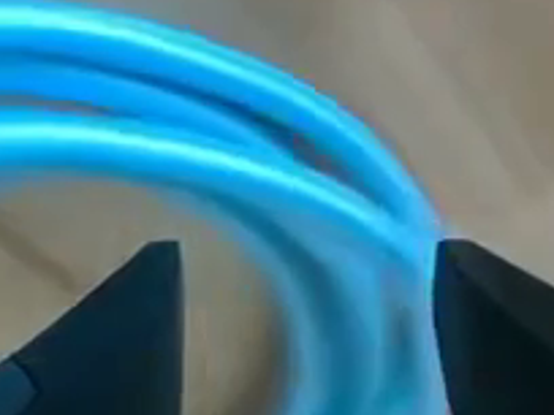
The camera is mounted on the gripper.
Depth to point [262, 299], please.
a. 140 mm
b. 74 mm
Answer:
a
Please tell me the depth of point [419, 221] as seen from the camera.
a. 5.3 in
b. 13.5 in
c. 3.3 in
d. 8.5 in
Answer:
a
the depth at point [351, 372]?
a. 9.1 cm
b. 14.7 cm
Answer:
b
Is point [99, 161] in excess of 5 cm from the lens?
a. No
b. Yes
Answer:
b
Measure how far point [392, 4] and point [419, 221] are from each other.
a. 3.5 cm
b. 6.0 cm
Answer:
a
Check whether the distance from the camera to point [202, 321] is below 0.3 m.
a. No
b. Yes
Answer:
b
